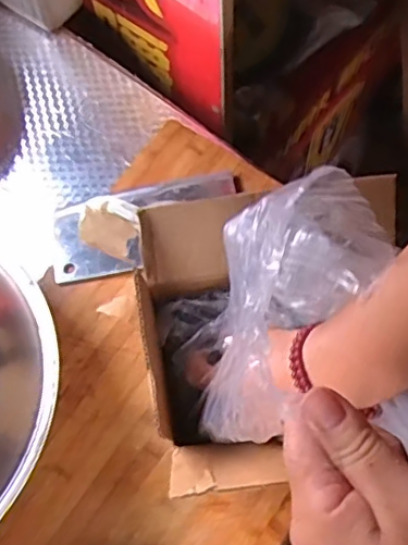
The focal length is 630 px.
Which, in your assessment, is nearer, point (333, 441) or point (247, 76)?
point (333, 441)

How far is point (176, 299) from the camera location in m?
0.523

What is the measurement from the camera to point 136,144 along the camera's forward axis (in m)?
0.680

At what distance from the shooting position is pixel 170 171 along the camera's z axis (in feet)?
2.140

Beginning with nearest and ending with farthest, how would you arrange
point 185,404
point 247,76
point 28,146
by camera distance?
point 185,404, point 28,146, point 247,76

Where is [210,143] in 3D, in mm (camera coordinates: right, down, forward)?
(7, -130, 653)

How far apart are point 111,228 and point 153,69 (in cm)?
35.6

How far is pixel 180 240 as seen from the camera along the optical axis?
498 millimetres

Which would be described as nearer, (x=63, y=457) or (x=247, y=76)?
(x=63, y=457)

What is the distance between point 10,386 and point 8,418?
0.027 metres

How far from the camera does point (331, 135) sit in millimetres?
1296

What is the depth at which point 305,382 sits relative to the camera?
398mm

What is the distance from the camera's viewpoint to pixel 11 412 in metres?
0.540

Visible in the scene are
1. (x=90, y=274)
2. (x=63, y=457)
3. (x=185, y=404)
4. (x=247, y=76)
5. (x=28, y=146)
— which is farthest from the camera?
(x=247, y=76)

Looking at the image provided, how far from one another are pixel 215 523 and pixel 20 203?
1.230 feet

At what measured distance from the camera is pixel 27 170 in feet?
2.234

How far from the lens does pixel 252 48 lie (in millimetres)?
805

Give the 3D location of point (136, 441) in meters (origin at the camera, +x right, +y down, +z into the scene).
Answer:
(-0.061, 0.153, 0.559)

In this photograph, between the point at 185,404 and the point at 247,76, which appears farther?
the point at 247,76

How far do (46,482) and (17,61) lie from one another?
45.8 cm

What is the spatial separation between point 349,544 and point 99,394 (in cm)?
38.7

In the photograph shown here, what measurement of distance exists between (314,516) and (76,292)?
42.2 cm

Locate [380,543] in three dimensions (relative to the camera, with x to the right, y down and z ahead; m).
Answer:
(0.063, 0.097, 0.215)
